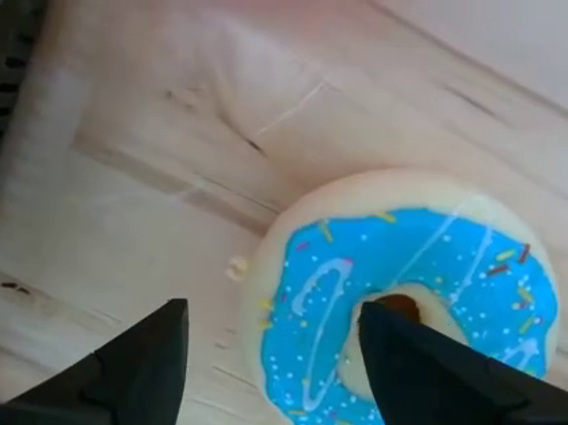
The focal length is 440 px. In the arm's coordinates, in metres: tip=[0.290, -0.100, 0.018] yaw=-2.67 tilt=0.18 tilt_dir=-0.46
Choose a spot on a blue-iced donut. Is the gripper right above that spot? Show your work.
Blue-iced donut: at (356, 256)
Spot straight below the gripper: (276, 317)
Error right in the image ≈ 0.019 m
Error up in the image ≈ 0.017 m
Image right, in the arm's axes = (cos(yaw), sin(yaw)) = (cos(-2.67), sin(-2.67)) = (-0.891, -0.454)
Image up, in the arm's axes = (-sin(yaw), cos(yaw)) = (0.454, -0.891)
Move = error right · image right + error up · image up = 0.019 · (-0.891, -0.454) + 0.017 · (0.454, -0.891) = (-0.009, -0.024) m
Goal = tip + move = (0.290, -0.100) + (-0.009, -0.024) = (0.281, -0.124) m
Length of the move = √((-0.009)² + (-0.024)²) = 0.026 m
Lined up (within 0.02 m)? 0.026 ≥ 0.02, so no
